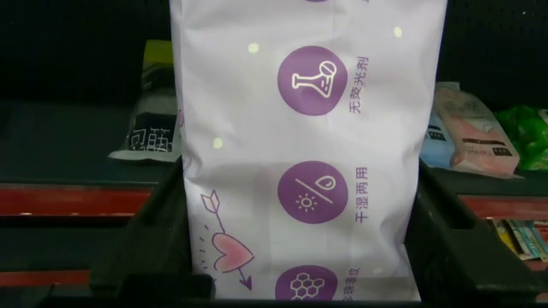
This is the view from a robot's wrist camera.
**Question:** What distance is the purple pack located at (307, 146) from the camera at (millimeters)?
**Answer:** 82 millimeters

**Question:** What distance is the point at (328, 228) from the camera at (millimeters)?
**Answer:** 87 millimeters

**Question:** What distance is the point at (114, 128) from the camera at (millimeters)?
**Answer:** 399 millimeters

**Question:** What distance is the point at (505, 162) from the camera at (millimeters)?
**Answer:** 447 millimeters

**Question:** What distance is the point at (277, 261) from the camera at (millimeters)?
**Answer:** 89 millimeters

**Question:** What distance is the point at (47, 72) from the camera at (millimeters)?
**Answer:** 438 millimeters

